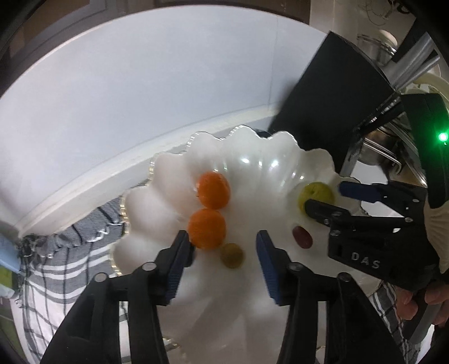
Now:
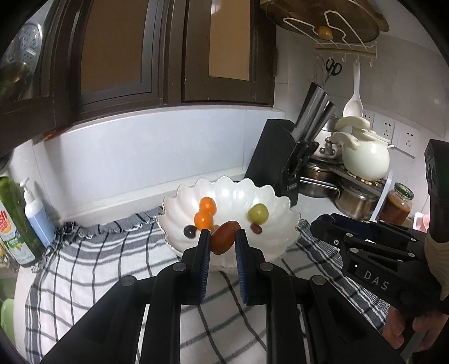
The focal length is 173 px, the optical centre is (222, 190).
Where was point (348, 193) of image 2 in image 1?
[412, 174]
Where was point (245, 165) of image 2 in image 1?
[272, 103]
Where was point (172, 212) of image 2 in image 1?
[145, 216]
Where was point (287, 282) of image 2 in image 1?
on the gripper
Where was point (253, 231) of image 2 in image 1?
[296, 241]
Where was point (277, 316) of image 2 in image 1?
on the gripper
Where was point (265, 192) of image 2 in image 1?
[316, 162]
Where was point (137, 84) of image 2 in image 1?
[84, 7]
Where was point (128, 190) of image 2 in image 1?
[78, 173]
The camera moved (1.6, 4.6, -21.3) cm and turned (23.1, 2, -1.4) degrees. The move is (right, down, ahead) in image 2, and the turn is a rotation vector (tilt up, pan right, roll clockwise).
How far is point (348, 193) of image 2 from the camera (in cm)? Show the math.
Match in image 1: (412, 174)
Lens distortion: too large to triangulate
Depth by eye: about 40.7 cm
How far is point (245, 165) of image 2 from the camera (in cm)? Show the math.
Match in image 1: (272, 103)
Lens distortion: too large to triangulate
Depth by eye: about 56.7 cm
